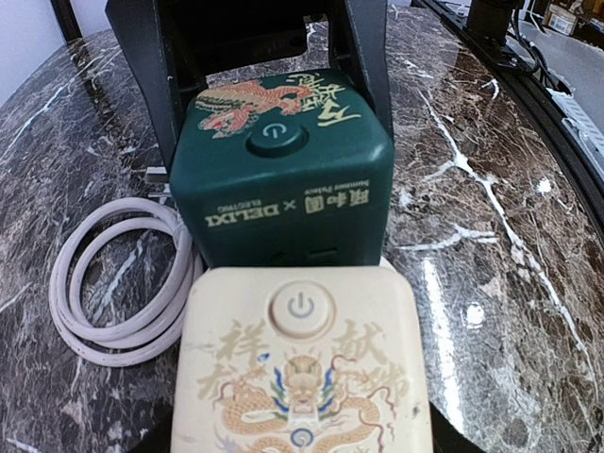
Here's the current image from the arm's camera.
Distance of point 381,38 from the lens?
8 cm

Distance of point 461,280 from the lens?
17 cm

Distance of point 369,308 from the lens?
7 cm

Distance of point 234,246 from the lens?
8 cm

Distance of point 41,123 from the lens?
29 cm

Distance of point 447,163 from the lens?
22 cm

